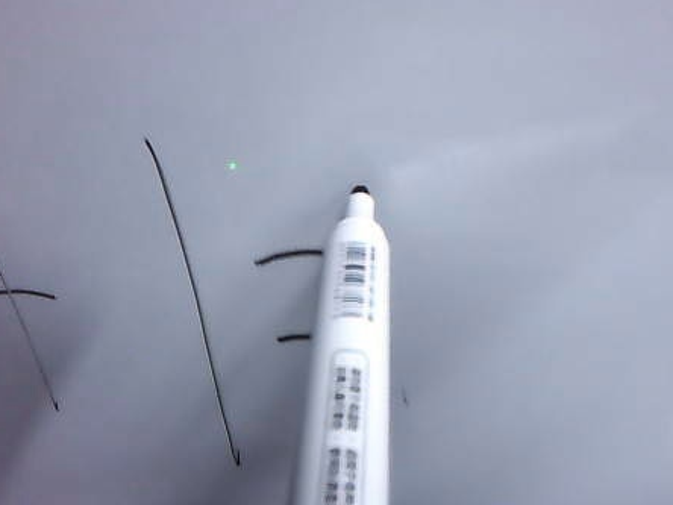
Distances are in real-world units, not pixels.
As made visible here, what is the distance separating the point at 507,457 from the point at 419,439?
0.03 m

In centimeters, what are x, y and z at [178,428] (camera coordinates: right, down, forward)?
(-6.2, 6.9, 27.6)

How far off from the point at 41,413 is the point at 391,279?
0.21m

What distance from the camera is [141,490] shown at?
1.032ft

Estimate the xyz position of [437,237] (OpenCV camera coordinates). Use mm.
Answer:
(26, -4, 176)

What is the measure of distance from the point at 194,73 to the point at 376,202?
60 millimetres

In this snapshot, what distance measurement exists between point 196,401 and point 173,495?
0.07m

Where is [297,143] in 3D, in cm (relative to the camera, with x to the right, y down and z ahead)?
(-1.0, -2.9, 18.4)

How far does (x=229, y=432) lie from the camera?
0.26 meters

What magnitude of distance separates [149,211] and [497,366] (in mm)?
118

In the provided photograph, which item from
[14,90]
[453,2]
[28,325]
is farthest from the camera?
[28,325]

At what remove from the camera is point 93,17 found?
0.20m

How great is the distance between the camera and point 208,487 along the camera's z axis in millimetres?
286

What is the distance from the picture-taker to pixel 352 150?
0.18 metres

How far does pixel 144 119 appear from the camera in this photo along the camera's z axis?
208 millimetres

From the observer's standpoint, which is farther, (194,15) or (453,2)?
(194,15)

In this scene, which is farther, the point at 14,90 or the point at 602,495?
the point at 14,90

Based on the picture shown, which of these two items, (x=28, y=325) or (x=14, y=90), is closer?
(x=14, y=90)

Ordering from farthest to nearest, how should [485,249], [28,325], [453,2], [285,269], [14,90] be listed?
[28,325], [14,90], [285,269], [485,249], [453,2]

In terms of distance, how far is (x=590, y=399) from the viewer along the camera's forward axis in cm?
17.5

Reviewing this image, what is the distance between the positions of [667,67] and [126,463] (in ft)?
0.88

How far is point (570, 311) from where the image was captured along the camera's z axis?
16.7cm

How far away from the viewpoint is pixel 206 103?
0.19 m
